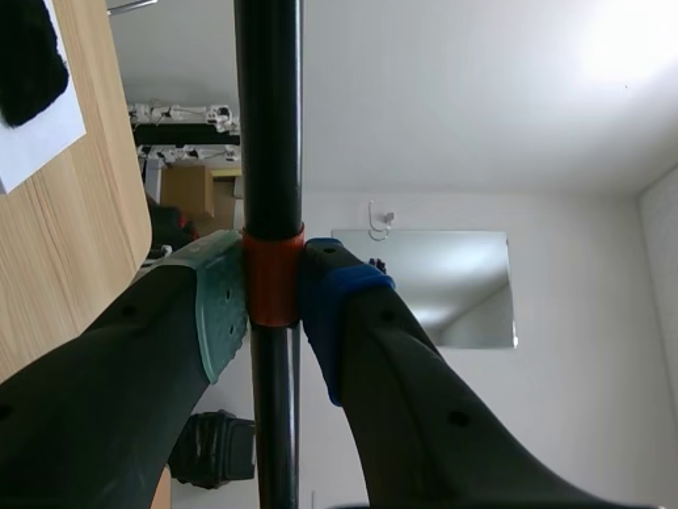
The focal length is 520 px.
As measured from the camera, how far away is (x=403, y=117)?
2157 mm

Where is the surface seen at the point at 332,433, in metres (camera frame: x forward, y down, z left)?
(2.489, 0.861, 0.033)

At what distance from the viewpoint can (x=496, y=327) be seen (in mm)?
2673

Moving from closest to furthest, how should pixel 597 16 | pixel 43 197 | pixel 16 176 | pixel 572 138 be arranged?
pixel 16 176 → pixel 43 197 → pixel 597 16 → pixel 572 138

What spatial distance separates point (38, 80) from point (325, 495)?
8.021ft

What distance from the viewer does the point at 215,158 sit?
2.147 m

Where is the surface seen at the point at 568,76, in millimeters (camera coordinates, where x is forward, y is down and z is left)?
(1863, -647, -834)

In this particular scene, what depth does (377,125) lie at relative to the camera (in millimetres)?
2220

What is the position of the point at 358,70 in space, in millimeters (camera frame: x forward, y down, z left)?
(1876, -679, -72)

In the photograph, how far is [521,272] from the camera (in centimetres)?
271.7

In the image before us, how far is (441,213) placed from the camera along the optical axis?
279.9 cm

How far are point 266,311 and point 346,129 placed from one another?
7.236 ft

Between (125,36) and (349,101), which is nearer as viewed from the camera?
(125,36)

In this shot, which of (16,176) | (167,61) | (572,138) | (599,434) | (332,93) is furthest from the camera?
(599,434)

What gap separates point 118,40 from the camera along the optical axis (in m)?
1.678

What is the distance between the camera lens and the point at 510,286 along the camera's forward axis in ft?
8.864

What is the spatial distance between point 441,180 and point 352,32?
3.797 ft

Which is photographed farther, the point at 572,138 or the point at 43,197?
the point at 572,138

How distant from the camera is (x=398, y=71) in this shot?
187.5cm

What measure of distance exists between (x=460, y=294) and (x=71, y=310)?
2381 mm

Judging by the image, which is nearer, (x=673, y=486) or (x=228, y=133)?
(x=228, y=133)

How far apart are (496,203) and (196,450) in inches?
76.48

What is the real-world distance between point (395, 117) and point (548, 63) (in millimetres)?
623
